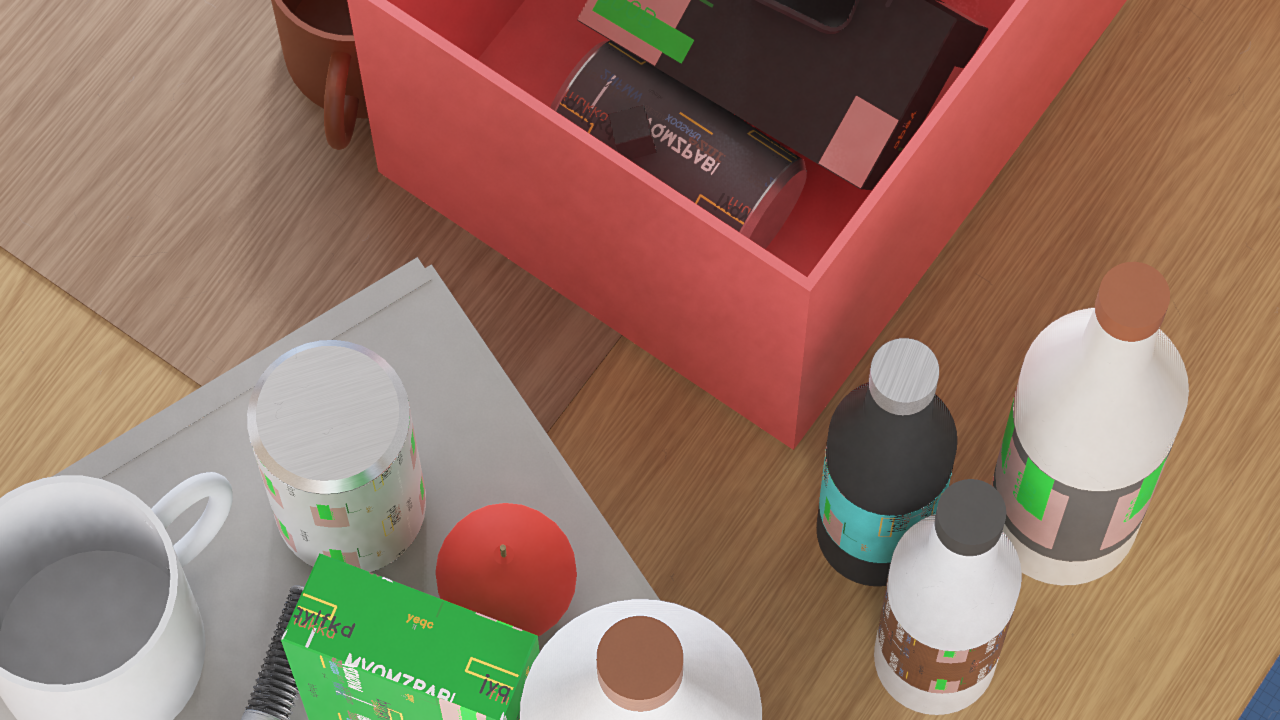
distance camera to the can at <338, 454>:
1.51 m.
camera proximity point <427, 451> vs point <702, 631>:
Point <702, 631>.
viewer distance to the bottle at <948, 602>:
1.69 m.
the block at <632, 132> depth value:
1.85 m.
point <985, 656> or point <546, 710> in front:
Point <546, 710>.
